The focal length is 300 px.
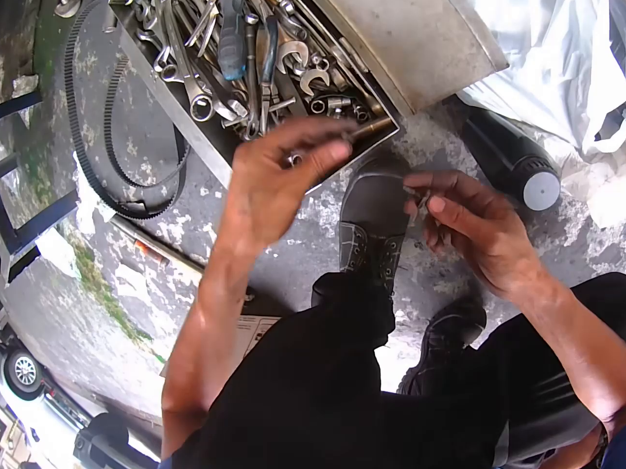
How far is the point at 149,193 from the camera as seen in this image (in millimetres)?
595

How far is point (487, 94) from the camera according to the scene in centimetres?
29.8

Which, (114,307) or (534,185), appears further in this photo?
(114,307)

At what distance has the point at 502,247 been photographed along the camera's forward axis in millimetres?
214

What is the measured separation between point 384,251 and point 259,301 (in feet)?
1.066

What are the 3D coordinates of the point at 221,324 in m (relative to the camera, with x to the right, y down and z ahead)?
(-0.096, 0.091, 0.292)

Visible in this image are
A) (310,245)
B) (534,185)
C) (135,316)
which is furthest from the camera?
(135,316)

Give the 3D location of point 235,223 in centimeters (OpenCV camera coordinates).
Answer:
(-6.4, -1.0, 24.4)

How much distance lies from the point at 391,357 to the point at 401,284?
0.248 meters

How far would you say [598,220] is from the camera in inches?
10.22

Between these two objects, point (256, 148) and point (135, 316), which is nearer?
point (256, 148)

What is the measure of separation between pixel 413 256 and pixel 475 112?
284 millimetres

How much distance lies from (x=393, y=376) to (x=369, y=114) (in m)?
0.667

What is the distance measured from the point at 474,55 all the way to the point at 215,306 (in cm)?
37.0

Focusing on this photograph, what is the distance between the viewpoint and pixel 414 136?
41.6cm

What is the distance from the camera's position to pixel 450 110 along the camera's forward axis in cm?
37.7

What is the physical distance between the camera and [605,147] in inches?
8.67

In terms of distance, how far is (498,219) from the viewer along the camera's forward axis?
0.744 ft

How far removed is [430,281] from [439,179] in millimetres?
349

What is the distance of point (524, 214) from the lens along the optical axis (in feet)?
1.398

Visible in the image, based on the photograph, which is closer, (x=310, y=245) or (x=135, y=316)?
(x=310, y=245)

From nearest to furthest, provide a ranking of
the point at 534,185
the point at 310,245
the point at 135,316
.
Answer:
the point at 534,185 → the point at 310,245 → the point at 135,316

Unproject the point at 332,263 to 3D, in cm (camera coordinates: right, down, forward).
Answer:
(3.8, 5.5, 57.8)
